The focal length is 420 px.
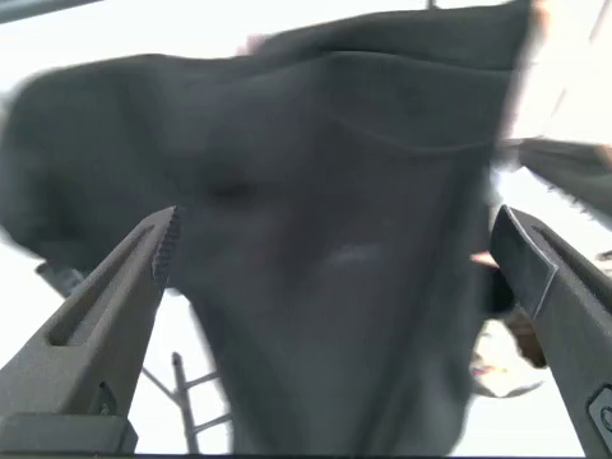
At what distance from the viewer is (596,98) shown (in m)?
1.467

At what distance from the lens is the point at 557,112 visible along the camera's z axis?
1.615 meters

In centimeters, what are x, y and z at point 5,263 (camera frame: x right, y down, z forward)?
(-83.4, 9.4, 114.1)

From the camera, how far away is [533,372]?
773 millimetres

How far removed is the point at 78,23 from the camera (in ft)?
2.685

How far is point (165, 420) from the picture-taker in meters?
1.221

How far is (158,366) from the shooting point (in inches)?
51.44

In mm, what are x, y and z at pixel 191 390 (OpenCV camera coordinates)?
(-349, 494, 1268)

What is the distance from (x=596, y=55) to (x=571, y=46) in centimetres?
9.8

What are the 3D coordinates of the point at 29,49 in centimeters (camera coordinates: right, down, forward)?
(-55.3, -36.2, 82.4)

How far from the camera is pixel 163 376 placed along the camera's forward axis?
129.4 centimetres

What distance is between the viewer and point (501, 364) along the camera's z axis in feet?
2.501

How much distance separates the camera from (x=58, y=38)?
82.8 cm
